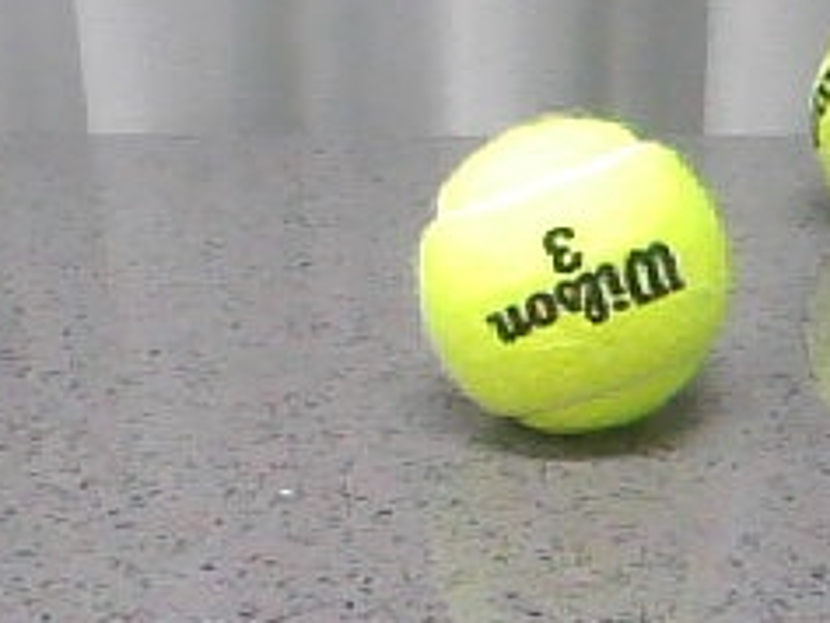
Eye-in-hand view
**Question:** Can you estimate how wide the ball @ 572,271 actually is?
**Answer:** Maybe 6.8 cm.

